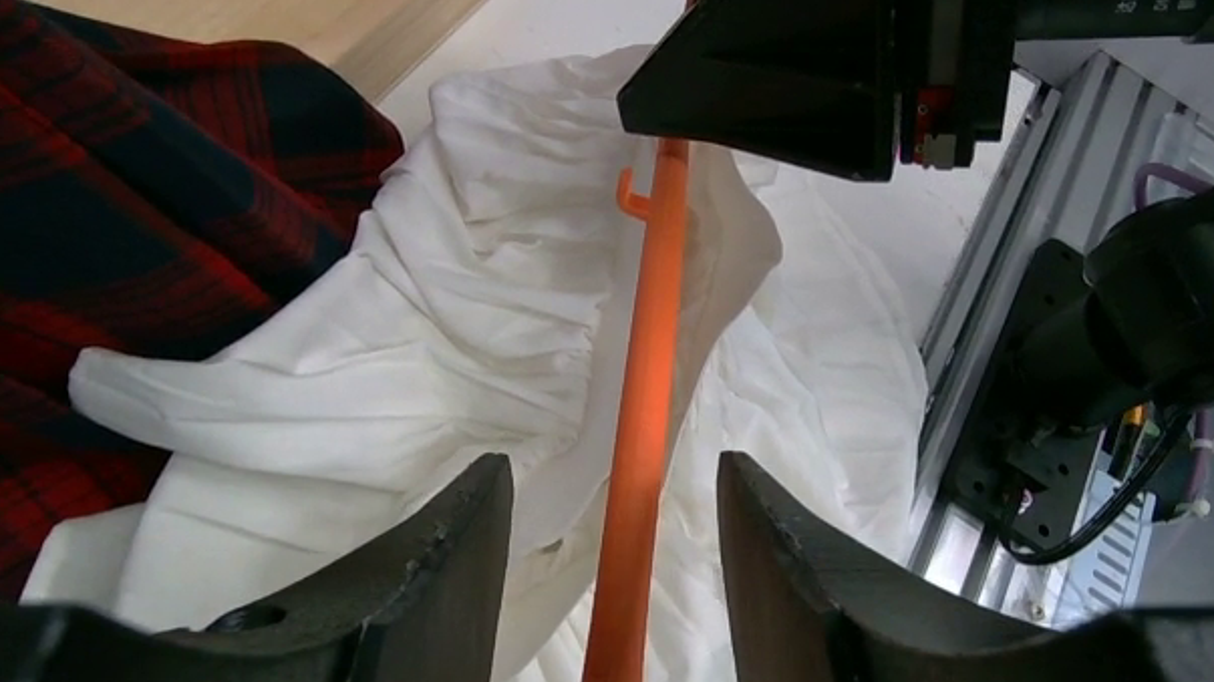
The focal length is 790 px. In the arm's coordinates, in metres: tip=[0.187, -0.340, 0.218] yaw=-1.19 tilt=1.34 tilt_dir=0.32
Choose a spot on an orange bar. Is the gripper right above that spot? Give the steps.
Orange bar: at (653, 377)
Spot straight below the gripper: (496, 618)
Gap right in the image ~ 0.015 m
Gap up in the image ~ 0.024 m
Image right, in the arm's axes = (cos(yaw), sin(yaw)) = (cos(-1.19), sin(-1.19)) = (0.372, -0.928)
Image up, in the arm's axes = (-sin(yaw), cos(yaw)) = (0.928, 0.372)
Move = gap right * image right + gap up * image up = 0.015 * (0.372, -0.928) + 0.024 * (0.928, 0.372) = (0.028, -0.005) m
Goal = tip + move = (0.187, -0.340) + (0.028, -0.005) = (0.215, -0.345) m
Length of the move = sqrt(0.028**2 + (-0.005)**2) = 0.028 m
Lined up (within 0.02 m)? 0.028 >= 0.02, so no
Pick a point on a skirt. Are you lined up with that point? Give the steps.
Skirt: at (456, 324)
Spot straight below the gripper: (496, 618)
Gap right in the image ~ -0.027 m
Gap up in the image ~ 0.097 m
Image right, in the arm's axes = (cos(yaw), sin(yaw)) = (cos(-1.19), sin(-1.19)) = (0.372, -0.928)
Image up, in the arm's axes = (-sin(yaw), cos(yaw)) = (0.928, 0.372)
Move = gap right * image right + gap up * image up = -0.027 * (0.372, -0.928) + 0.097 * (0.928, 0.372) = (0.080, 0.061) m
Goal = tip + move = (0.187, -0.340) + (0.080, 0.061) = (0.267, -0.279) m
Length of the move = sqrt(0.080**2 + 0.061**2) = 0.101 m
Lined up (within 0.02 m)? 0.101 >= 0.02, so no
